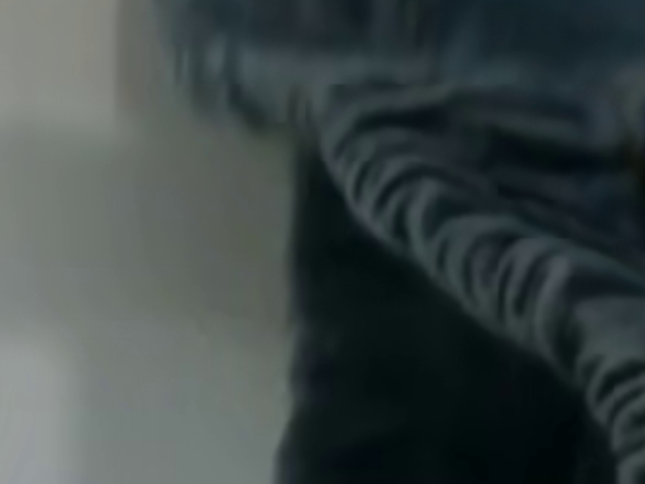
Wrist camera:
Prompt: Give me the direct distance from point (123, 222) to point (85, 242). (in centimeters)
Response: 0.7

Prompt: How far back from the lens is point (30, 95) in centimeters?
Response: 23.9

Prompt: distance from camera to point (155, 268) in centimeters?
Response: 24.0

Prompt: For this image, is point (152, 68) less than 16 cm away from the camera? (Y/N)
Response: N

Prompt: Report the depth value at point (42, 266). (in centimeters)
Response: 23.8

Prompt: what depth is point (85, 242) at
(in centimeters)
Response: 23.9

